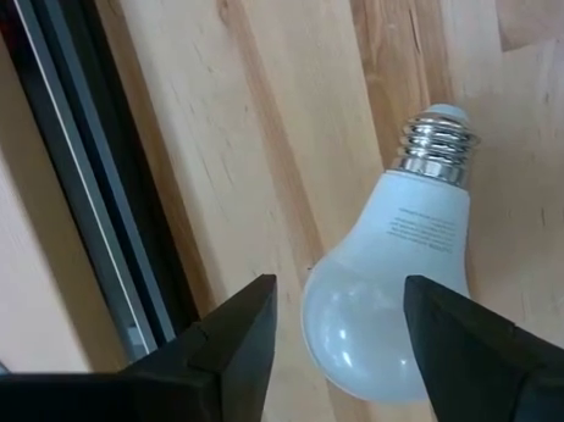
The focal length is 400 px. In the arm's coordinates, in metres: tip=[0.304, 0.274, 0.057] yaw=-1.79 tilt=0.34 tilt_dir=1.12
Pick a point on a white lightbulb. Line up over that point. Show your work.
White lightbulb: at (381, 287)
Where the gripper would land: (351, 278)
Error right in the image ≈ 0.010 m
Error up in the image ≈ -0.002 m
Image right, in the arm's axes = (cos(yaw), sin(yaw)) = (cos(-1.79), sin(-1.79)) = (-0.217, -0.976)
Image up, in the arm's axes = (-sin(yaw), cos(yaw)) = (0.976, -0.217)
Move = error right × image right + error up × image up = 0.010 × (-0.217, -0.976) + (-0.002) × (0.976, -0.217) = (-0.004, -0.009) m
New position = tip + move = (0.304, 0.274) + (-0.004, -0.009) = (0.300, 0.265) m
Distance to move = √((-0.004)² + (-0.009)²) = 0.010 m
Lined up before the move (within 0.02 m)? 0.010 < 0.02, so yes
